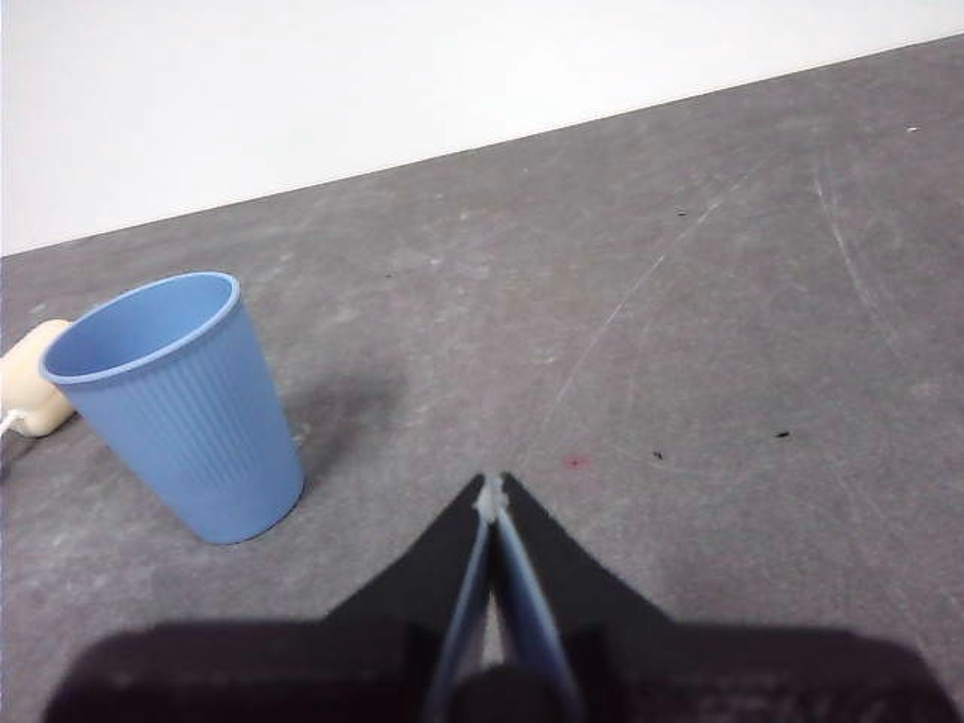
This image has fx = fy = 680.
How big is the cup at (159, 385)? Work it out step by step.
Physical span ≈ 11.9 cm
Endpoints: (127, 293), (215, 543)
Span in the image = √((215 - 127)² + (543 - 293)²) = 265 px
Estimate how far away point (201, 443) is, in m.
0.270
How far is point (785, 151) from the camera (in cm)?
52.3
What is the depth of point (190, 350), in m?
0.255
